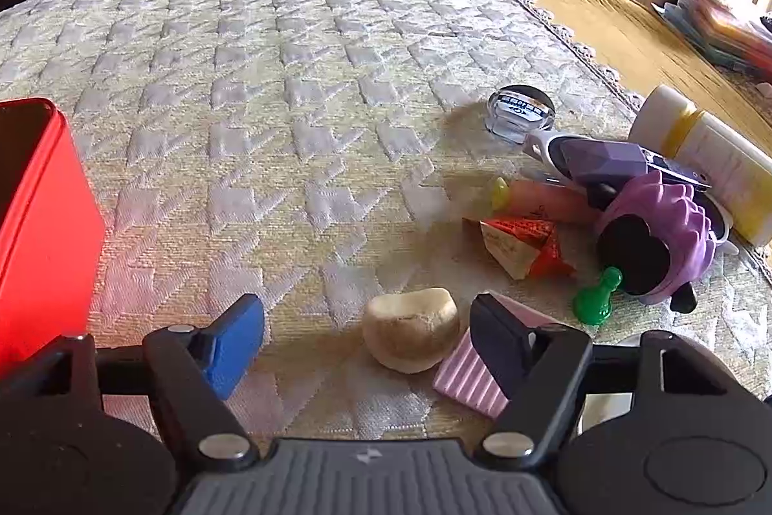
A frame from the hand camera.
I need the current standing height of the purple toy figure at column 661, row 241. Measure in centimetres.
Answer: The purple toy figure at column 661, row 241 stands 4.7 cm high.
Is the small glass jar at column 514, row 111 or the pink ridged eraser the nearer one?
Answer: Of the small glass jar at column 514, row 111 and the pink ridged eraser, the shallower in depth is the pink ridged eraser.
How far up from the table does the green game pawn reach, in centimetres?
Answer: In this pose, the height of the green game pawn is 2.4 cm.
